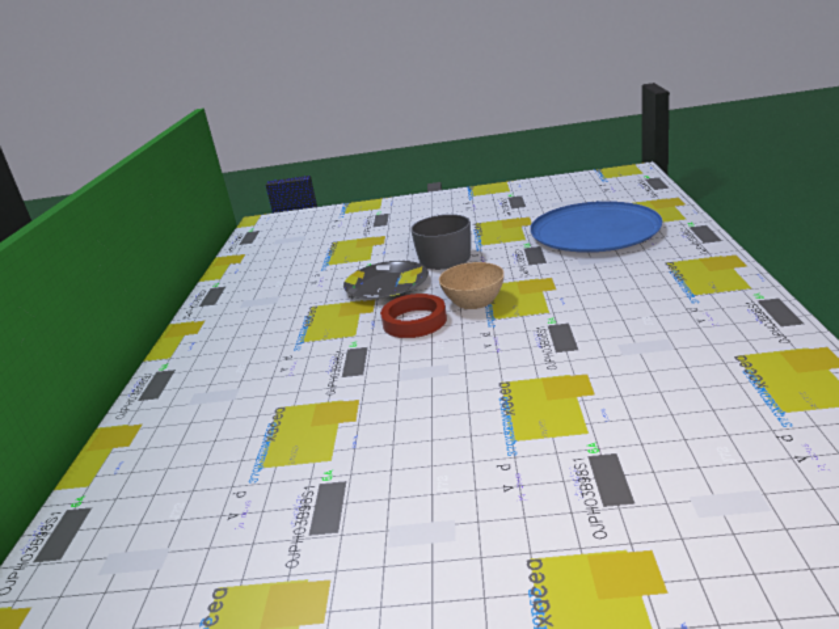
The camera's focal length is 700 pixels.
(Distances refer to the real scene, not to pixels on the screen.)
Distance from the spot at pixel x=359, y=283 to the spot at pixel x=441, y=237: 16.5 centimeters
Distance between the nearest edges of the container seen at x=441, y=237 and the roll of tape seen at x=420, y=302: 13.7 centimeters
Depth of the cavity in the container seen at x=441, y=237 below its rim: 6.4 centimeters
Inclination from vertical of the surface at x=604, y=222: 90 degrees
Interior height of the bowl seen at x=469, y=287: 4.1 centimeters
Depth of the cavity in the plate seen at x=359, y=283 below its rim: 1.1 centimeters
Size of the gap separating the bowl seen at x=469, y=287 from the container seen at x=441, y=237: 8.6 centimeters
